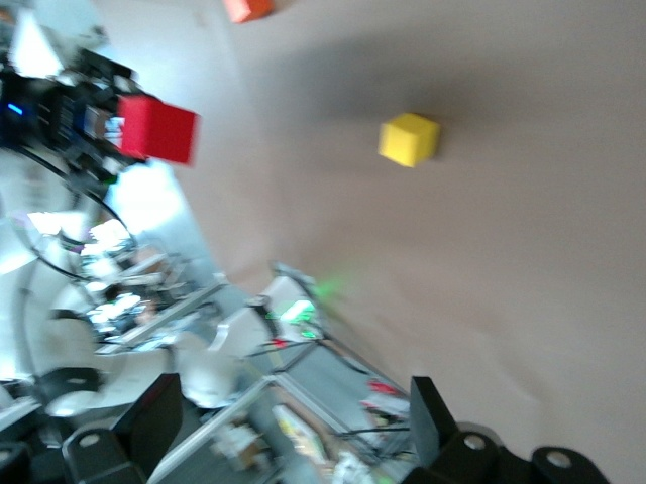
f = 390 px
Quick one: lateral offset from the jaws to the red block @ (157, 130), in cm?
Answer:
Just about 13.1 centimetres left.
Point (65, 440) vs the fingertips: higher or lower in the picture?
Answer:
Point (65, 440) is lower in the picture.
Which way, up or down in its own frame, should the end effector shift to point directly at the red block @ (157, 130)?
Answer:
It's up.
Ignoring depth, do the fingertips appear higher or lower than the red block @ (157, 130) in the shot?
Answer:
The fingertips are lower in the shot.
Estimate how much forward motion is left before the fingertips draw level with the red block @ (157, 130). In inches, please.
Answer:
7.3 inches more.
